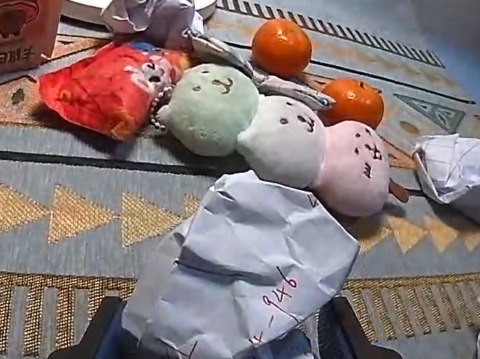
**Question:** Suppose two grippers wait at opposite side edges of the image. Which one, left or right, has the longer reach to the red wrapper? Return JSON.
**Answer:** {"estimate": "right"}

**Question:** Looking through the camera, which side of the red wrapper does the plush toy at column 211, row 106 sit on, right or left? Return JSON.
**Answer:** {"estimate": "right"}

